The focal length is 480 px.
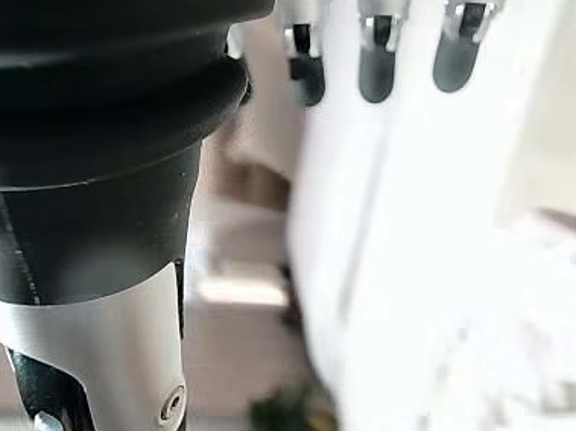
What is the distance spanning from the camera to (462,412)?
2.067 feet

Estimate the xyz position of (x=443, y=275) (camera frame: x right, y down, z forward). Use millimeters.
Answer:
(232, 89, 704)

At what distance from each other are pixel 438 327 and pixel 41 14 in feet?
2.399

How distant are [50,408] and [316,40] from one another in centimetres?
11.9

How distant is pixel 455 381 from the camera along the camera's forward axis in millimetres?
653

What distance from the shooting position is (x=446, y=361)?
2.231ft

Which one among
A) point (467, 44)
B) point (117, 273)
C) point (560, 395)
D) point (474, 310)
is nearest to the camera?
point (117, 273)

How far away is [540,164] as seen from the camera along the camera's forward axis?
528 millimetres

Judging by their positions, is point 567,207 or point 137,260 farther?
point 567,207

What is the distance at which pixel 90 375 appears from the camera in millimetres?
66

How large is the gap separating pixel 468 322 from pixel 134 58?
65.3cm

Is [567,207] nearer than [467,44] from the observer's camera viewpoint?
No

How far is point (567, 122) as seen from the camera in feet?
1.621

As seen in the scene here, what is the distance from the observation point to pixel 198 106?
61 millimetres

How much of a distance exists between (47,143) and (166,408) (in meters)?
0.046

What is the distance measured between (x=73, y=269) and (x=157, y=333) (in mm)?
16

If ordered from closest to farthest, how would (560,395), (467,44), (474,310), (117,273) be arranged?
(117,273) < (467,44) < (560,395) < (474,310)

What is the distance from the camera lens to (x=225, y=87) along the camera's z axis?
6.7 cm

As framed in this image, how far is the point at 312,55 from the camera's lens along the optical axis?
0.487 ft

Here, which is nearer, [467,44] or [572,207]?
[467,44]

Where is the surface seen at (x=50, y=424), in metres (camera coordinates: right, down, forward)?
(-0.034, 0.030, 0.070)

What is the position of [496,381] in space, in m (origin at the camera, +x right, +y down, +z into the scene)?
(0.252, 0.200, 0.568)
